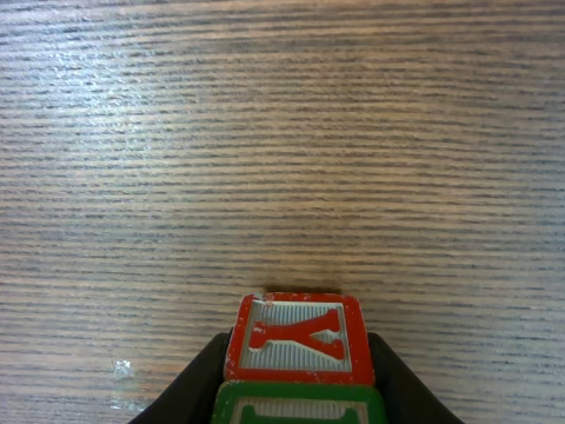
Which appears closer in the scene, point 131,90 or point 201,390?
point 201,390

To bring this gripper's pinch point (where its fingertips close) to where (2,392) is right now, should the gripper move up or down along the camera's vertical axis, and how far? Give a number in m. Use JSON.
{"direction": "down", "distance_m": 0.024}

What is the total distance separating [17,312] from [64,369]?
2.2 centimetres

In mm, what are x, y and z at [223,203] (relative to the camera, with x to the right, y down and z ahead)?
(-16, -2, 102)

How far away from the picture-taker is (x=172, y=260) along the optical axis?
108 millimetres

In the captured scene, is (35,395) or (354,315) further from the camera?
(35,395)

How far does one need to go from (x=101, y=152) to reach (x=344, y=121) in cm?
6.4

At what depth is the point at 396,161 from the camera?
9.4 cm

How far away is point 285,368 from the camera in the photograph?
0.250ft

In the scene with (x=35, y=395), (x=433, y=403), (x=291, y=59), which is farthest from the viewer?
(x=35, y=395)

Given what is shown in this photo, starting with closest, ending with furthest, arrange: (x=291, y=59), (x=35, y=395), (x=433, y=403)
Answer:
(x=433, y=403)
(x=291, y=59)
(x=35, y=395)

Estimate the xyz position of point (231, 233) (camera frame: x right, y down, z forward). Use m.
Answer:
(-0.014, 0.006, 0.104)

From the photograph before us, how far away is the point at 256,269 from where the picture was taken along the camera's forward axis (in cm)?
10.6

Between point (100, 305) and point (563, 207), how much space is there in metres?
0.129

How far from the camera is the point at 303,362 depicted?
0.078 metres

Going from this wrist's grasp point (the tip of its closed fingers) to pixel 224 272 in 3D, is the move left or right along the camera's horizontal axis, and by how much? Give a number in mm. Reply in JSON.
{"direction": "left", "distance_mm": 20}

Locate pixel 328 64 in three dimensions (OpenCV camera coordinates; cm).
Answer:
(1.1, -3.5, 9.0)

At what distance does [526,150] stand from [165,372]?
0.118 m

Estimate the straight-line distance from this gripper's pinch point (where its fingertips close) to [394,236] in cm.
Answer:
3.8

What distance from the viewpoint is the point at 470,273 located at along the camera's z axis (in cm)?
9.9

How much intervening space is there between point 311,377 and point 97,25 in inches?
3.73

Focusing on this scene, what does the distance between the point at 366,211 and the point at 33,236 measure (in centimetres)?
9.3

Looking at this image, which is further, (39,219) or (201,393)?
(39,219)

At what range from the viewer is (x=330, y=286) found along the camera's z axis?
0.343ft

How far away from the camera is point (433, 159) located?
93mm

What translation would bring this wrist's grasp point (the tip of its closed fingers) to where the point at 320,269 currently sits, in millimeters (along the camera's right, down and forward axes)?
(7, -19, 9)

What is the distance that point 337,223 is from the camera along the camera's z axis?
10.0cm
